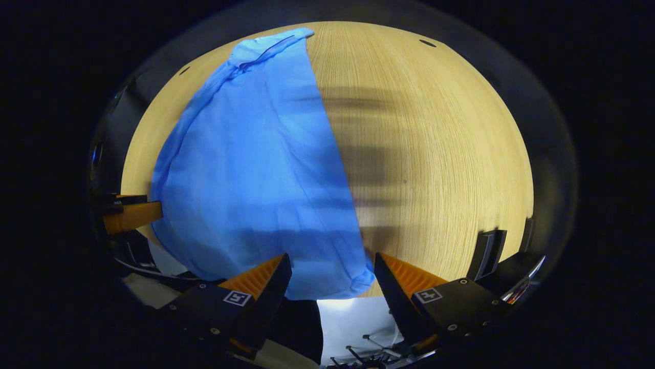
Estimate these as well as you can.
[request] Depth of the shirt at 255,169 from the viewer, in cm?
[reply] About 16.5 cm.
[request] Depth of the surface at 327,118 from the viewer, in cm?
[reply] About 17.6 cm.
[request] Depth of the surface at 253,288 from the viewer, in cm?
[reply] About 8.3 cm.
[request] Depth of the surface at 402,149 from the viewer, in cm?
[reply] About 16.3 cm.
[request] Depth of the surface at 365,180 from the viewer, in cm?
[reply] About 16.2 cm.
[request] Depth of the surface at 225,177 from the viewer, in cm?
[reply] About 16.5 cm.
